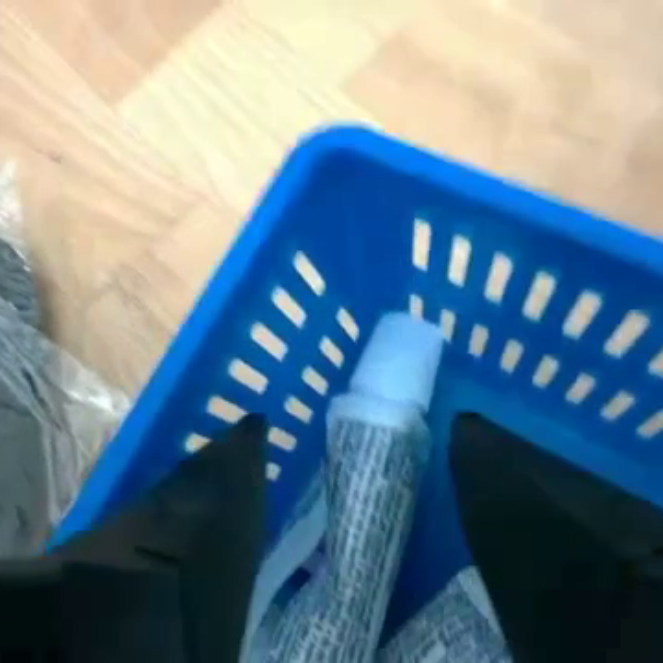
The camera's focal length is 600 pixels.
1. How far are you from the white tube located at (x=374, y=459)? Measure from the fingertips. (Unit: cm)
0.5 cm away.
